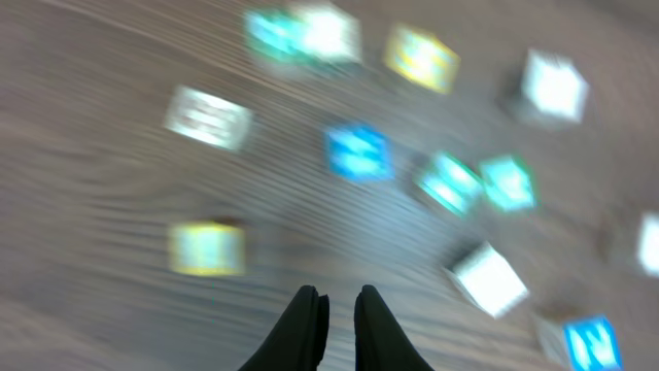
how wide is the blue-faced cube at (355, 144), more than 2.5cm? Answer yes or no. yes
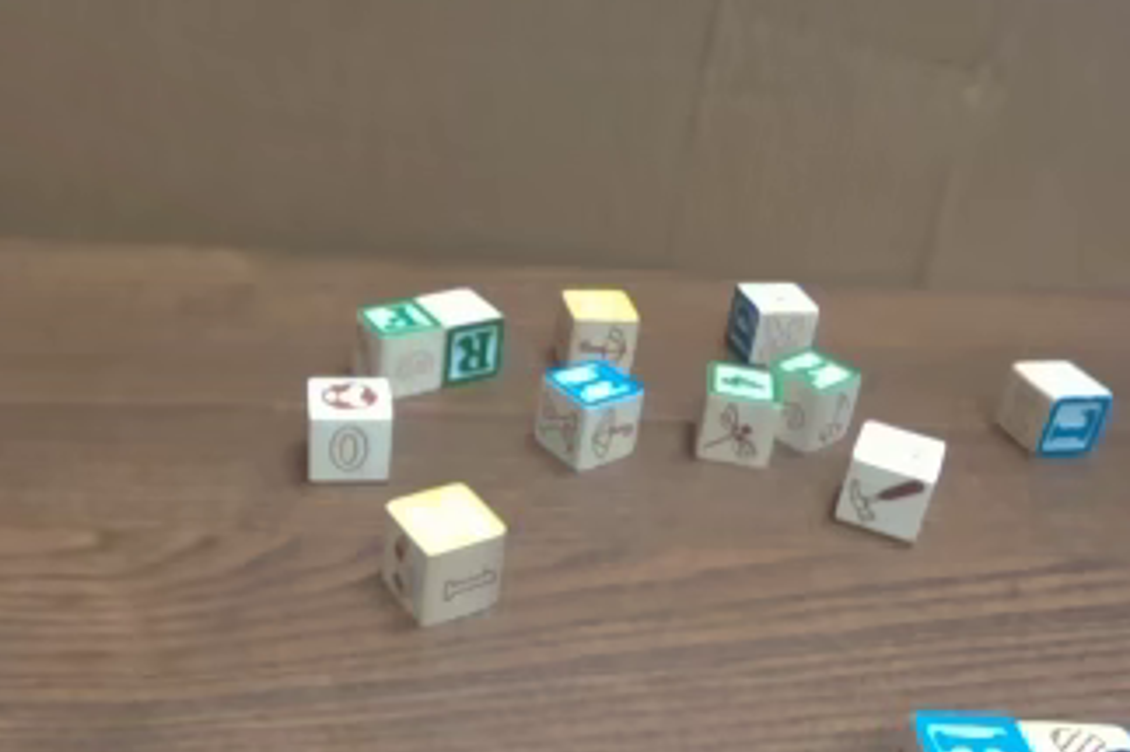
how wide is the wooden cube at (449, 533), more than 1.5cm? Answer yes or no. yes
